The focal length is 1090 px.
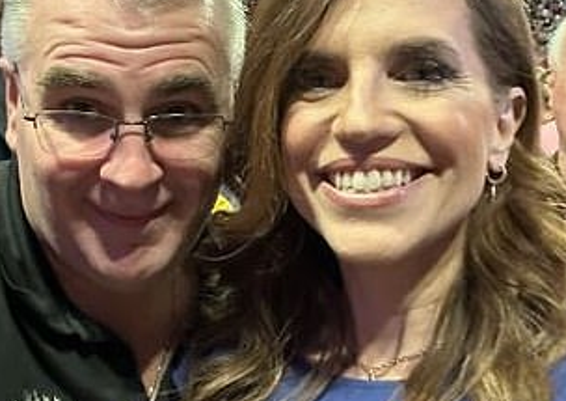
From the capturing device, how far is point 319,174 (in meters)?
1.21

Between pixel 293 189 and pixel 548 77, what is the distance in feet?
6.13

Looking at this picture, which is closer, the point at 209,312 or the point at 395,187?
the point at 395,187

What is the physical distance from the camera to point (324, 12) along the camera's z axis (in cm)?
120

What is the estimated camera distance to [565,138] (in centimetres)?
264

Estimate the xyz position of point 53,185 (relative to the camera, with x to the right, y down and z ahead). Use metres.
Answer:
(-0.26, -0.02, 1.20)

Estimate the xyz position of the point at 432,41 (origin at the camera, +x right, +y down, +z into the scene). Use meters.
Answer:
(0.16, -0.17, 1.16)

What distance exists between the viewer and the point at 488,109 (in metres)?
1.20

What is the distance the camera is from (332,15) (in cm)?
120

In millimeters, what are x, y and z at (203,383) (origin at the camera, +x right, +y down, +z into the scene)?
(-92, 212, 1257)

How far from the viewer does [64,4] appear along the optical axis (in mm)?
1199

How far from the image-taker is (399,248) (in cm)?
115

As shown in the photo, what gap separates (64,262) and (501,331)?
0.49 meters

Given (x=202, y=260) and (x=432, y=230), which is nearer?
(x=432, y=230)

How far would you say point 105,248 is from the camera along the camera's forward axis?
47.6 inches

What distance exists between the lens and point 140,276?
4.03 ft

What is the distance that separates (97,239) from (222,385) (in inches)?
8.7

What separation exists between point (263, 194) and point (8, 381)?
37 cm

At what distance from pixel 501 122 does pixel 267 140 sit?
0.27m

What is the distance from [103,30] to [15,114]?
0.16 metres
